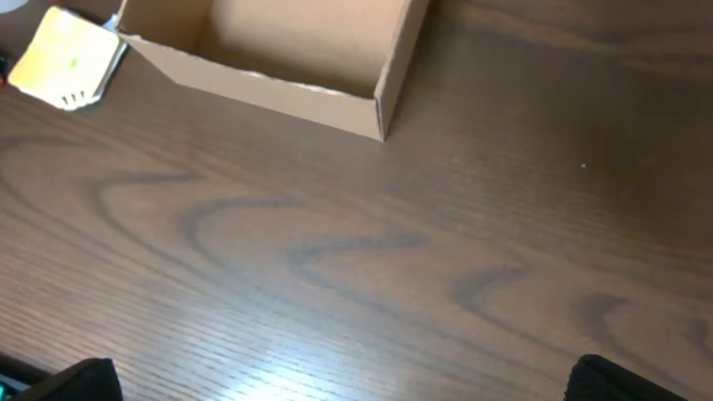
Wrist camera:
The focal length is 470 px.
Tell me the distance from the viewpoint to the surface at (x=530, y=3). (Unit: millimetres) 397 mm
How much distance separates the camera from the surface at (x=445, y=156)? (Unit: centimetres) 38.4 cm
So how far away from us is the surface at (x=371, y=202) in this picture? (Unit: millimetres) 384 mm
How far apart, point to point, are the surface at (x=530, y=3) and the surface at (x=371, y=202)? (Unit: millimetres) 210 mm
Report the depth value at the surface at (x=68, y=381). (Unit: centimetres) 7.8 cm
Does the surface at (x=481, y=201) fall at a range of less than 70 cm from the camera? yes
